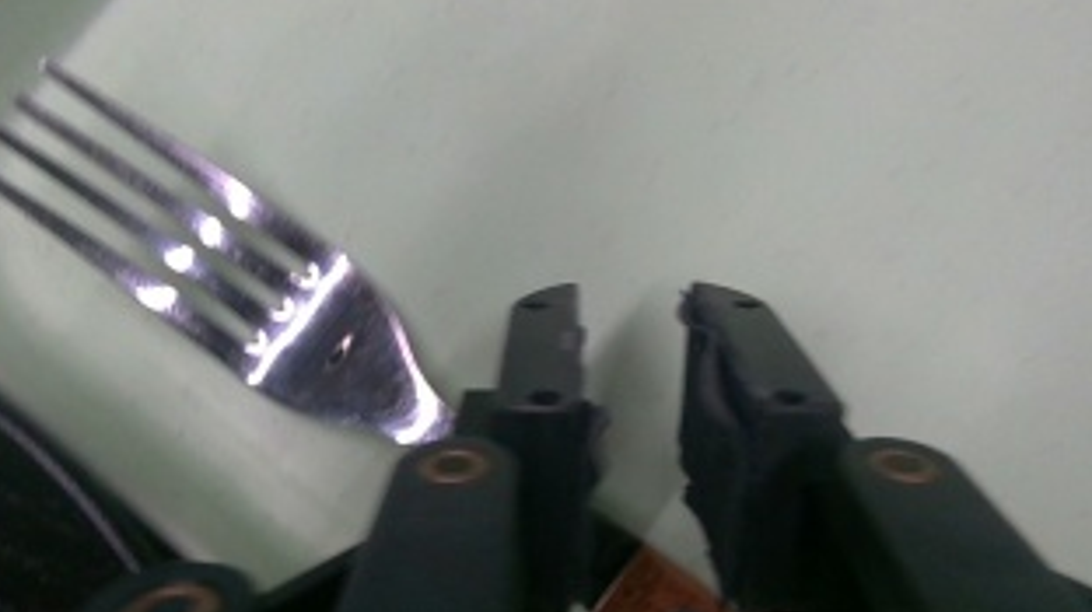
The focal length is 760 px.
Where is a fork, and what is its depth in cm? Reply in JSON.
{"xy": [253, 288], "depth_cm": 11.7}
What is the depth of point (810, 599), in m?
0.080
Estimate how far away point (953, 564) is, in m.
0.061
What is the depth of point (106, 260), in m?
0.116
